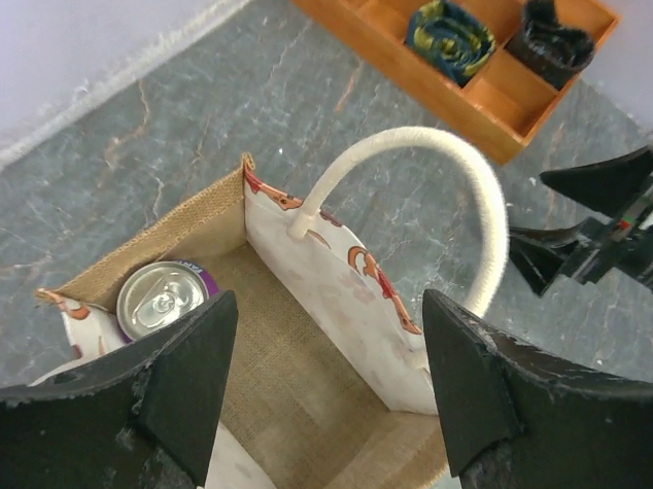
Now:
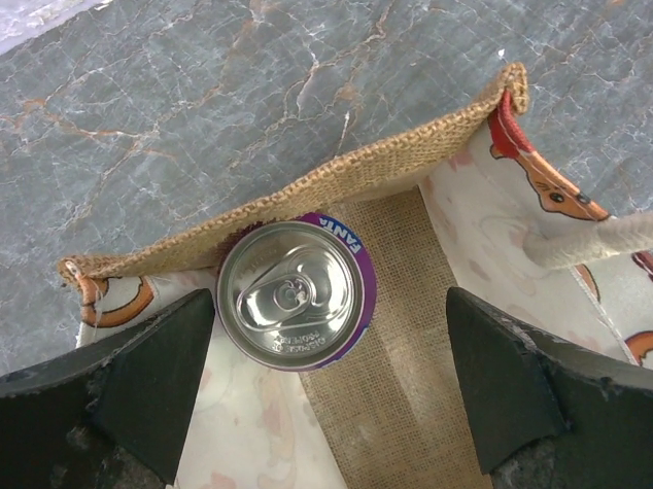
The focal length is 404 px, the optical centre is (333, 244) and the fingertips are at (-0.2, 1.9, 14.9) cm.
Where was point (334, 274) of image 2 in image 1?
[189, 287]
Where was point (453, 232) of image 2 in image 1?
[272, 256]
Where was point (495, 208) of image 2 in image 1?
[276, 223]
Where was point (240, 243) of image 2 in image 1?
[130, 278]
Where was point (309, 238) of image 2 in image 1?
[170, 271]
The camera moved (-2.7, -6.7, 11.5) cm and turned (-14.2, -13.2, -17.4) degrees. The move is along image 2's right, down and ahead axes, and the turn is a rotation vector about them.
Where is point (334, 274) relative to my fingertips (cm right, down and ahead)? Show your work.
In image 1: (189, 287)
Lens distortion: small
With the camera's turn undone = (189, 287) rotated by (14.2, 13.2, 17.4) degrees = (294, 158)
Shift in y = 158 - 274 = -116 px
Pixels from centre = 158 - 244 = -86 px
Depth = (focal length × move down - pixels from centre × move ahead) / shift = (404 × (-6.7) - (-86) × 11.5) / (-116) = (-2706.8 - (-989)) / (-116) = -1717.8 / (-116) = 14.8 cm
Right of the camera = (x - centre x) × depth / focal length = (334 - 333) × 14.8 / 404 = 0.0 cm
Down from the camera = (y - centre y) × depth / focal length = (274 - 244) × 14.8 / 404 = 1.1 cm
From the fingertips = (right, down, depth) - fingertips = (0.0, 1.1, 14.8) - (-0.2, 1.9, 14.9) = (0.2, -0.8, -0.1) cm
Between the fingers? maybe
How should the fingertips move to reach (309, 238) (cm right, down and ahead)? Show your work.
In image 1: (170, 271)
Lens distortion: small
With the camera's turn undone = (170, 271) rotated by (14.2, 13.2, 17.4) degrees = (281, 138)
Shift in y = 138 - 238 = -100 px
Pixels from centre = 138 - 244 = -106 px
Depth = (focal length × move down - pixels from centre × move ahead) / shift = (404 × (-6.7) - (-106) × 11.5) / (-100) = (-2706.8 - (-1219)) / (-100) = -1487.8 / (-100) = 14.9 cm
Right of the camera = (x - centre x) × depth / focal length = (309 - 333) × 14.9 / 404 = -0.9 cm
Down from the camera = (y - centre y) × depth / focal length = (238 - 244) × 14.9 / 404 = -0.2 cm
From the fingertips = (right, down, depth) - fingertips = (-0.9, -0.2, 14.9) - (-0.2, 1.9, 14.9) = (-0.7, -2.1, 0.0) cm
Between the fingers? no
